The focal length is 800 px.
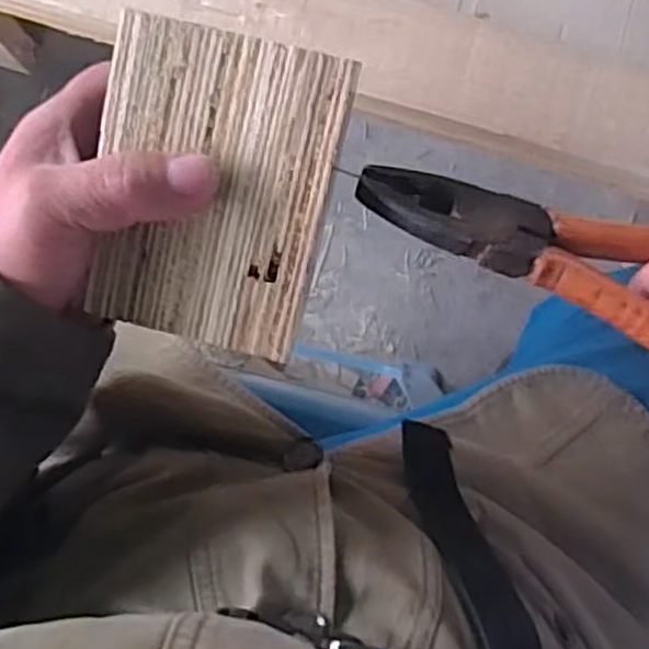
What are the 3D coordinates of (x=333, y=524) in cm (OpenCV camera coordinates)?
(0.3, 8.2, 35.0)

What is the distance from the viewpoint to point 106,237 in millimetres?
301

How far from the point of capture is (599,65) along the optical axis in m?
0.422

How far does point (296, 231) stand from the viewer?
0.972 feet

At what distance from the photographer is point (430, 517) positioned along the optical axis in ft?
1.281

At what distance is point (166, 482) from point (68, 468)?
0.069 metres

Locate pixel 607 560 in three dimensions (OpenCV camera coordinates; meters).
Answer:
(0.155, 0.127, 0.468)

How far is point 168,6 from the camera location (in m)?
0.409

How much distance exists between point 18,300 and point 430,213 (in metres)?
0.157

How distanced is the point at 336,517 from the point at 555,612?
118 millimetres

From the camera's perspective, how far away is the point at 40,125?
0.994 feet

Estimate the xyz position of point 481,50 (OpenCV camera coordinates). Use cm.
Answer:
(8.3, -14.8, 41.8)

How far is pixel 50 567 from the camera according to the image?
0.359m

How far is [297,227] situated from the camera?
29.6cm

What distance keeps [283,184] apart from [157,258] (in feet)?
0.188

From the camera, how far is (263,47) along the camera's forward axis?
276mm

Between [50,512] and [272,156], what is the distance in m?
0.219
